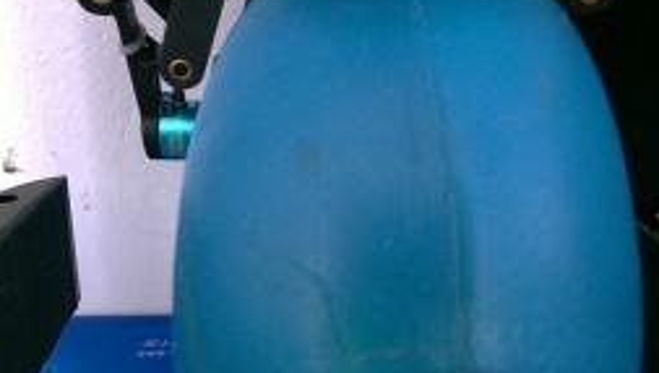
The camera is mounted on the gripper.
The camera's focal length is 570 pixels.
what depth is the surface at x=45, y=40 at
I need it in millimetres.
About 251 millimetres.
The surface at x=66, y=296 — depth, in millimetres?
About 94 millimetres.
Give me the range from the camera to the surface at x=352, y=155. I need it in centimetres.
About 5.8 centimetres.
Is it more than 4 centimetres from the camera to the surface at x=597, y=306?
Yes.
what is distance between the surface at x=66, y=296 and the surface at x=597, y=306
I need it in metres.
About 0.081 metres.
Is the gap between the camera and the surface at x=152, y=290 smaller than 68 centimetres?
Yes.
